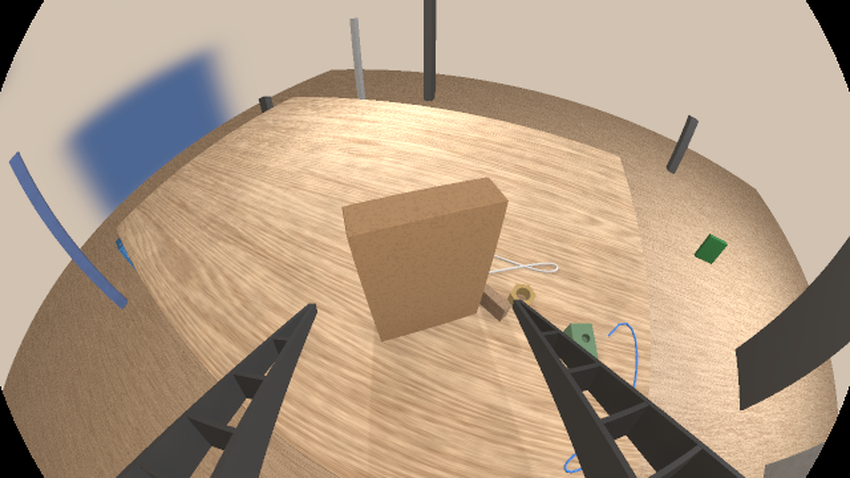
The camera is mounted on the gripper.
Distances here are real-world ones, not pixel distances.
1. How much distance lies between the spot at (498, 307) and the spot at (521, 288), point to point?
Roughly 65mm
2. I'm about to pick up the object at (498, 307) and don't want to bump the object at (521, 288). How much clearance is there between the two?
Roughly 18mm
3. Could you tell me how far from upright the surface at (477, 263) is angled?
Roughly 0 deg
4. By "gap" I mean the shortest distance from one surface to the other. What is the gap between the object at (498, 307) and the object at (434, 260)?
Roughly 9mm
